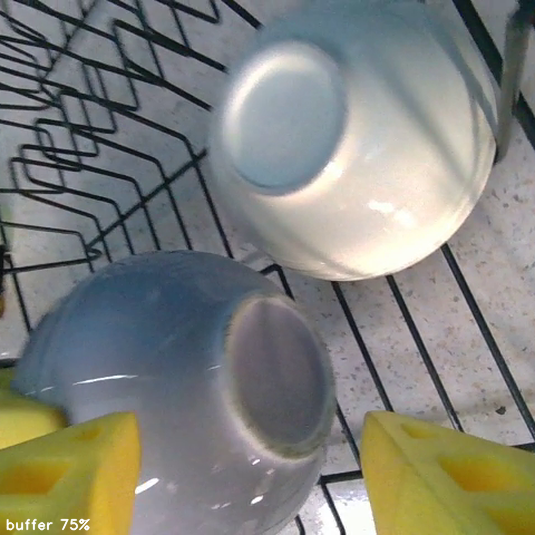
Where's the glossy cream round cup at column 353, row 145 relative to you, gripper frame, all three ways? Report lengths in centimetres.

right: 3.1; up: 4.8; forward: 6.6

